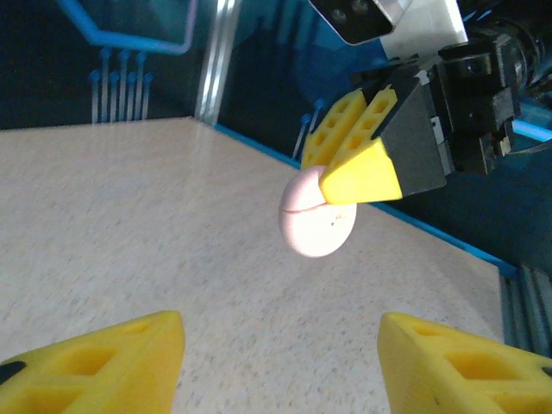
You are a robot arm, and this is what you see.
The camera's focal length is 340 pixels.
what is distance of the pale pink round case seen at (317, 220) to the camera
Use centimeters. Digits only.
17.6
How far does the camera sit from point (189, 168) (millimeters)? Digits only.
552
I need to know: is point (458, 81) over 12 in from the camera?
no
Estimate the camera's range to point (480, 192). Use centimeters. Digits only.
58.3
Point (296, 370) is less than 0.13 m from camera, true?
no
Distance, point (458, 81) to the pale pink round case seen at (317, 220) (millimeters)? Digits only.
103
